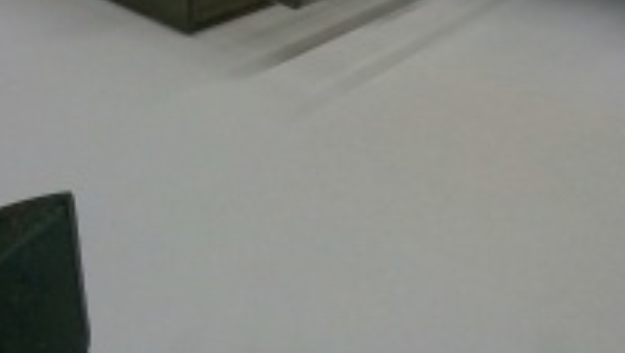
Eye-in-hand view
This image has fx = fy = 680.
1. the depth at pixel (339, 123)? A rough figure will do.
roughly 29 cm
2. Identify whichever of pixel (582, 48) and pixel (214, 95) lies farther from the camera.
pixel (582, 48)
3. Can you estimate how far pixel (148, 251) is from pixel (501, 117)? A rough figure will do.
roughly 17 cm
4. What distance separates pixel (148, 251) from the camera? A rough figure will do.
roughly 22 cm
5. Quick one: pixel (220, 89) or pixel (351, 170), which is farther out from the camera?
pixel (220, 89)
6. In the actual world, pixel (582, 48) is how far from pixel (214, 95)? A rough figure will do.
roughly 21 cm
7. how far apart pixel (351, 170) and pixel (339, 123)
A rough figure will do.
roughly 3 cm
8. Please tell me the depth of pixel (501, 117) as seen from the camera. A rough figure will do.
roughly 31 cm
